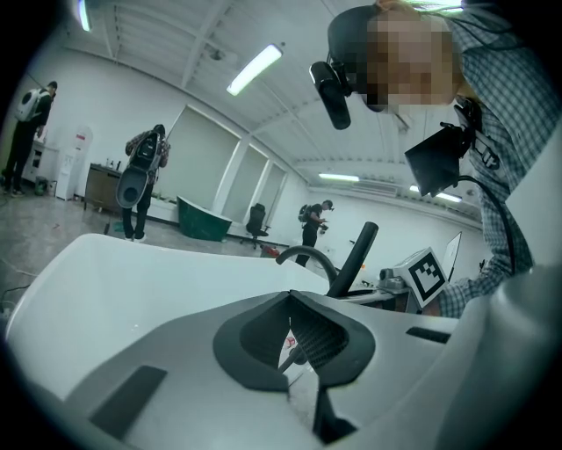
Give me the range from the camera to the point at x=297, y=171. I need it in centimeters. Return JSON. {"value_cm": 479.6}
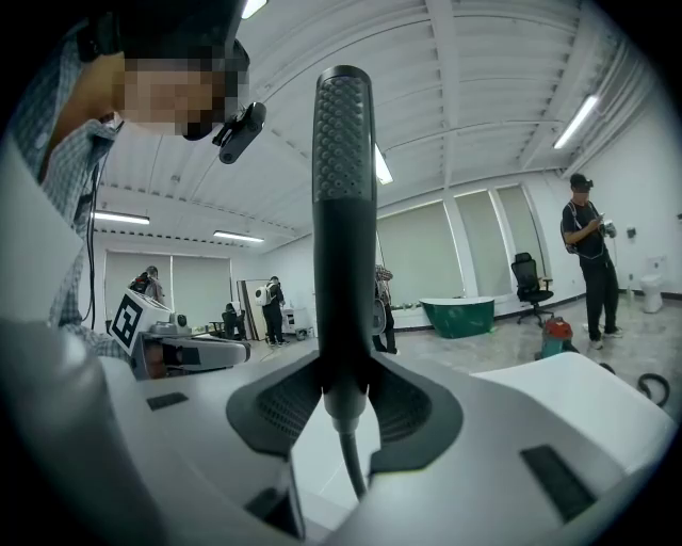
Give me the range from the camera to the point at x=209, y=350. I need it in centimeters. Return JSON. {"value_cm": 13.6}
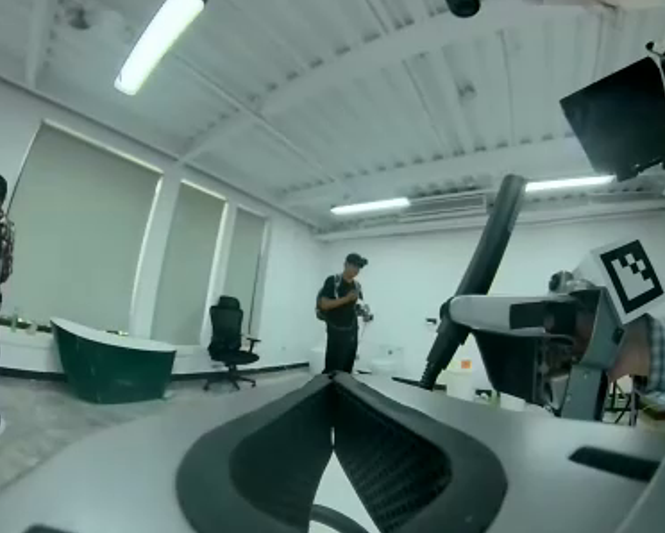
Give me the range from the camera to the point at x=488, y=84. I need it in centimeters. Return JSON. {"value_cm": 195.3}
